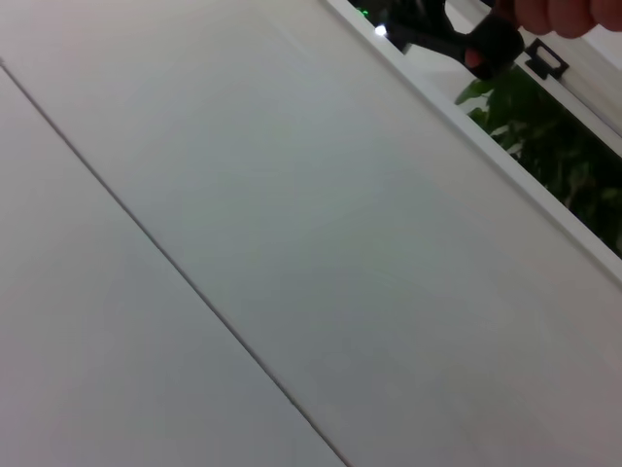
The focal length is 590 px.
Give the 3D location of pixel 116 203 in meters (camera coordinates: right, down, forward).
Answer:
(-0.190, -0.029, 0.557)

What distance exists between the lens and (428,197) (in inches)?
32.13

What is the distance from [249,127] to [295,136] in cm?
6.6

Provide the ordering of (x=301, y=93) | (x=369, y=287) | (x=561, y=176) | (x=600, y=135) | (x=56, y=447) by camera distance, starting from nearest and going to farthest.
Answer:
(x=56, y=447), (x=369, y=287), (x=301, y=93), (x=600, y=135), (x=561, y=176)

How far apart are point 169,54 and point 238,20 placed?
0.170 meters

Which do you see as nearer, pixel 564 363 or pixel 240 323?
pixel 240 323

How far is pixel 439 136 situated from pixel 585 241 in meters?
0.294

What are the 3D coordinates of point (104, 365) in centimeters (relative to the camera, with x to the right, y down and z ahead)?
(-16.6, 10.1, 46.1)

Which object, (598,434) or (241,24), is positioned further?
(241,24)

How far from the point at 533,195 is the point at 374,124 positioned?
0.305 meters

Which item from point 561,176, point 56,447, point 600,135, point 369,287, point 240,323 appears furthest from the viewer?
point 561,176

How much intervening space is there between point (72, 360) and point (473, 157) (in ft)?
2.306

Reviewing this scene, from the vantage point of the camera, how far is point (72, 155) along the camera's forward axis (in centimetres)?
56.7

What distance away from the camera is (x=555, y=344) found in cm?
74.8

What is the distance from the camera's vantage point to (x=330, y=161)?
2.496 ft

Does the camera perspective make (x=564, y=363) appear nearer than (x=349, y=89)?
Yes

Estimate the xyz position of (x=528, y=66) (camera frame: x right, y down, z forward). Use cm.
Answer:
(71.7, -57.3, 202.3)

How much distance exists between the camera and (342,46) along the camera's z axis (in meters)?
0.974

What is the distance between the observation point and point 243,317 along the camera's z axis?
1.792 feet

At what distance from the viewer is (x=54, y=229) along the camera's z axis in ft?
1.680

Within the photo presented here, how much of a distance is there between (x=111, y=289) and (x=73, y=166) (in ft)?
0.446

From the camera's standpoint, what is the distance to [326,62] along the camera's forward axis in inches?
35.96

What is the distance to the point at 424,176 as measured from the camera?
33.33 inches
